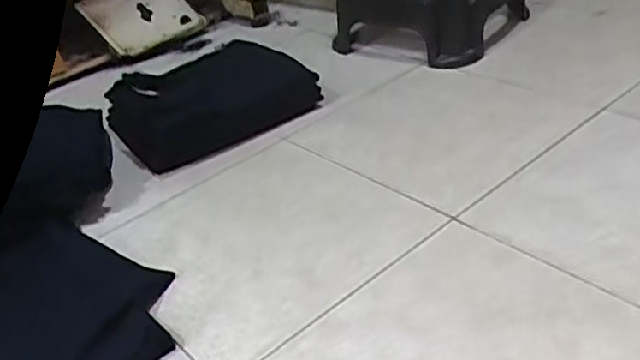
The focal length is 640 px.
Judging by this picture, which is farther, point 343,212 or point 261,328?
point 343,212

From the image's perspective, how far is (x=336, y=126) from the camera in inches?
46.87

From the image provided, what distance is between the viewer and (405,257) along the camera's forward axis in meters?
0.850

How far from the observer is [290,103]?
1217 mm

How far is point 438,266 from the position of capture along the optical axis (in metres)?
0.819

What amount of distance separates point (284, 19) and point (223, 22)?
0.610 ft

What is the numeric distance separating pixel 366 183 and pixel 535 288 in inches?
11.92

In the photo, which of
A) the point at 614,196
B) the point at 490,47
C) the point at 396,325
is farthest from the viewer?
the point at 490,47

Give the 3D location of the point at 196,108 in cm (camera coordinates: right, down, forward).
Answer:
(-23.4, -13.5, 120.9)

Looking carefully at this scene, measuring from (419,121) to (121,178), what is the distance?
1.677 feet

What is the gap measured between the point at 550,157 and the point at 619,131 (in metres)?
0.153

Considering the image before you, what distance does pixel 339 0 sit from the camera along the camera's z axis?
60.05 inches

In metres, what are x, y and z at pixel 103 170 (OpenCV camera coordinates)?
(-0.350, -0.016, 1.030)

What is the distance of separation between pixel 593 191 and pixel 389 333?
1.188ft

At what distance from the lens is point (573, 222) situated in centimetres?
85.4

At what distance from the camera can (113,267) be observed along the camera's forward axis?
0.881 metres

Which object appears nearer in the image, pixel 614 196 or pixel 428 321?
pixel 428 321

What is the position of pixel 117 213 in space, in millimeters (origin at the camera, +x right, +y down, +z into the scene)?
(-322, 52, 1017)

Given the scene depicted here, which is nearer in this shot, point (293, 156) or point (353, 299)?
point (353, 299)

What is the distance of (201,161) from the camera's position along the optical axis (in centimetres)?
113.7

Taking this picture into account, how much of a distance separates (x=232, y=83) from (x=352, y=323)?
0.608 m

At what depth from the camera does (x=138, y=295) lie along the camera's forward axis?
83.9 cm

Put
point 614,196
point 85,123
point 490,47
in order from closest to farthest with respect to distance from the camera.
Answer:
1. point 614,196
2. point 85,123
3. point 490,47
